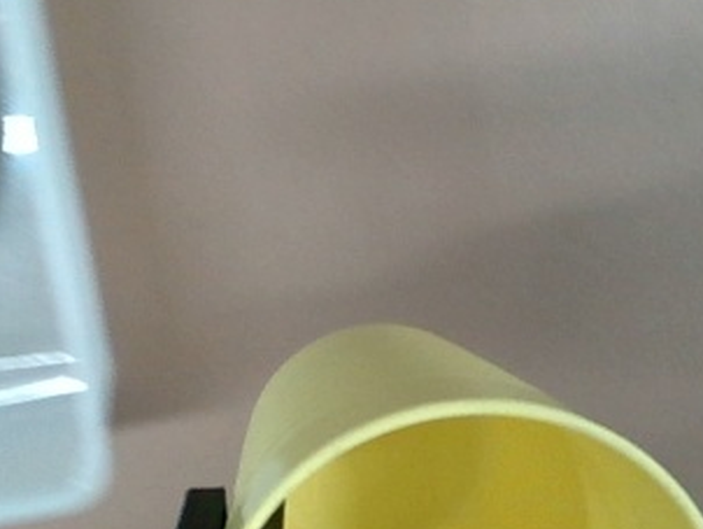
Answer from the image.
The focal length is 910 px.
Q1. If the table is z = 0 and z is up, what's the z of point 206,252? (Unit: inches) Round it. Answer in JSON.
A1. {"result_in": 0}

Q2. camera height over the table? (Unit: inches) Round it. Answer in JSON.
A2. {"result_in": 14}

